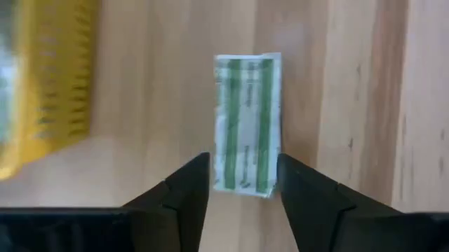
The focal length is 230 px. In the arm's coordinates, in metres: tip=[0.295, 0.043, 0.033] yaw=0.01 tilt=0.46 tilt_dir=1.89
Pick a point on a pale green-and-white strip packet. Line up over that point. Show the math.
Pale green-and-white strip packet: pixel (247, 126)
Where the gripper would land: (250, 163)
Error right in the picture ≈ -0.001 m
Error up in the picture ≈ 0.023 m
Picture right, in the arm's axes = (cos(yaw), sin(yaw)) = (cos(0.01), sin(0.01)) = (1.000, 0.010)
Picture up, in the arm's axes = (-sin(yaw), cos(yaw)) = (-0.010, 1.000)
Move = error right × picture right + error up × picture up = -0.001 × (1.000, 0.010) + 0.023 × (-0.010, 1.000) = (-0.001, 0.023) m
New position = tip + move = (0.295, 0.043) + (-0.001, 0.023) = (0.294, 0.066) m
Length of the move = √((-0.001)² + 0.023²) = 0.023 m
Lined up to begin with (within 0.02 m)? 0.023 ≥ 0.02, so no
